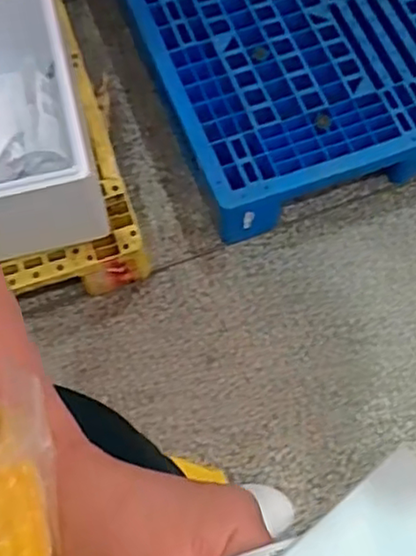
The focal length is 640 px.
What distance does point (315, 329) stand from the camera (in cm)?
135.2

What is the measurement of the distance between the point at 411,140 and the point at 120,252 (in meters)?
0.641

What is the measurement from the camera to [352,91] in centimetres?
139.2

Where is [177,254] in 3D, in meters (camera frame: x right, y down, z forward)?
(-0.063, -0.048, 1.422)

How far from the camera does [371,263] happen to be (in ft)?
4.576

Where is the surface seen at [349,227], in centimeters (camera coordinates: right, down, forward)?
(31.8, -11.1, 142.6)

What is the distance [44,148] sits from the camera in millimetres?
1134

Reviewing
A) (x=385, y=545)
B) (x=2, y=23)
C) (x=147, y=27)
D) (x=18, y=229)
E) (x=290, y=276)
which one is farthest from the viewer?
(x=18, y=229)

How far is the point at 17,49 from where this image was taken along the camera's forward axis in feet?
4.338

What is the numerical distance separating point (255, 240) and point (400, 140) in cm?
36.8

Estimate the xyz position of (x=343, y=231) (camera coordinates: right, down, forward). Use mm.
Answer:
(304, -101, 1423)

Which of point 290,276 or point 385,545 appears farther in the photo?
point 290,276

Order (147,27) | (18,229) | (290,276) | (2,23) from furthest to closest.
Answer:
(18,229) → (147,27) → (290,276) → (2,23)

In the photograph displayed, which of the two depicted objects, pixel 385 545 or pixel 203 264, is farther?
pixel 203 264

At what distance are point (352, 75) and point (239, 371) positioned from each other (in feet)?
2.244

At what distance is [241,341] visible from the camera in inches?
52.82

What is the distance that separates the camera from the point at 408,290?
1373mm

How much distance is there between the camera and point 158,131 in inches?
59.55

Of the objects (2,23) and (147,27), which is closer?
(2,23)

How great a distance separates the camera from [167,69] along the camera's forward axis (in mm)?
1497

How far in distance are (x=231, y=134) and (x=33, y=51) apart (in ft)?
1.380

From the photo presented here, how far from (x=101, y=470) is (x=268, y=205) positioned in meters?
1.135

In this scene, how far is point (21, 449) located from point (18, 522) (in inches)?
0.85
